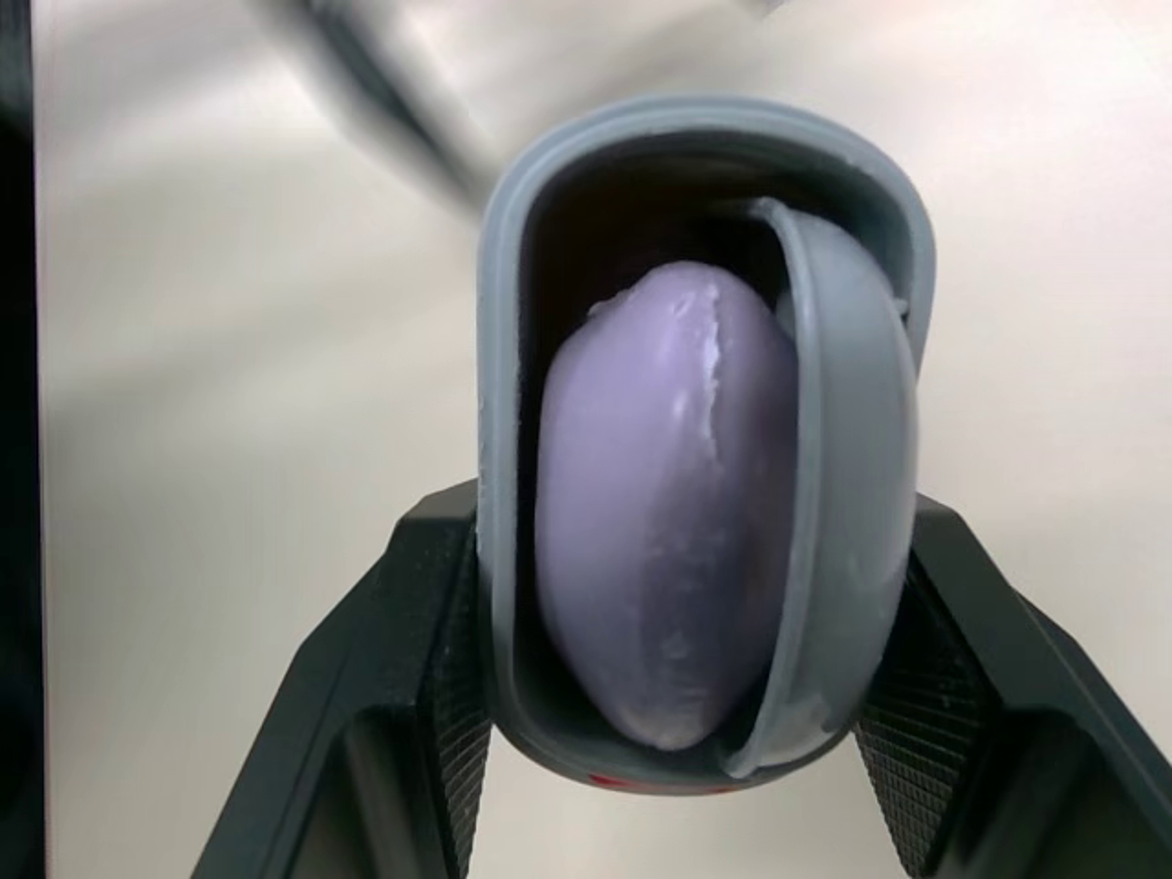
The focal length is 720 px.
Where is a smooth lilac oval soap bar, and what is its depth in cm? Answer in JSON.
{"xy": [669, 407], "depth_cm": 5.5}
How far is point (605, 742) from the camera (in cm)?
6.9
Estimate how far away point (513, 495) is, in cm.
6.4
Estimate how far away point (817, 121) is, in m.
0.059
